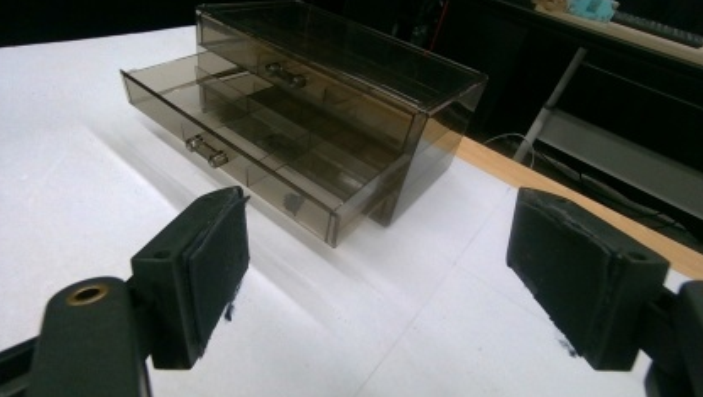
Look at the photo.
What depth does the camera see the box at pixel 330,88 at?
0.268 meters
What depth does the camera see point 146,331 at?
0.065 meters
What depth does the camera see point 364,169 at?
0.276 meters
What depth does the camera see point 359,171 at?
0.279 meters
What depth does the camera see point 53,120 at?
0.319 meters
What depth does the camera see point 646,95 at?
1.298 meters
Point 468,154 vs point 487,352: is the first one farther from the camera?
yes
